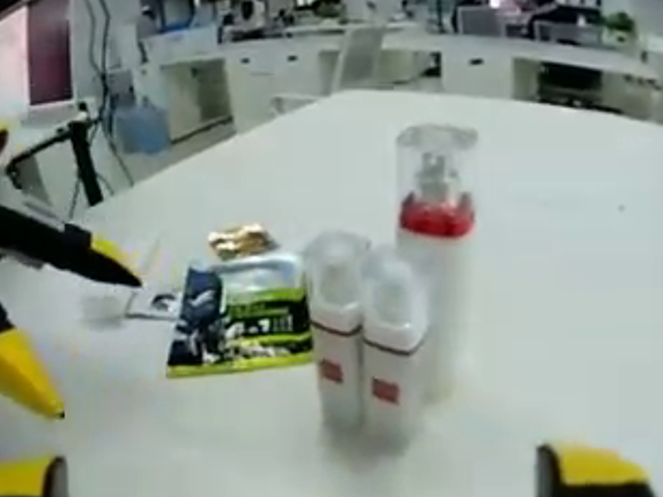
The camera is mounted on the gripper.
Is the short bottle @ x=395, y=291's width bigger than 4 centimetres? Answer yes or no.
no
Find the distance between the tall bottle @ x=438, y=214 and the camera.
That's 21.9 centimetres.
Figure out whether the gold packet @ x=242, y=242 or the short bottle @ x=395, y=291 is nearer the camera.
Going with the short bottle.
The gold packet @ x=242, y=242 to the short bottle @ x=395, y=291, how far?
About 31.2 centimetres, straight-line.
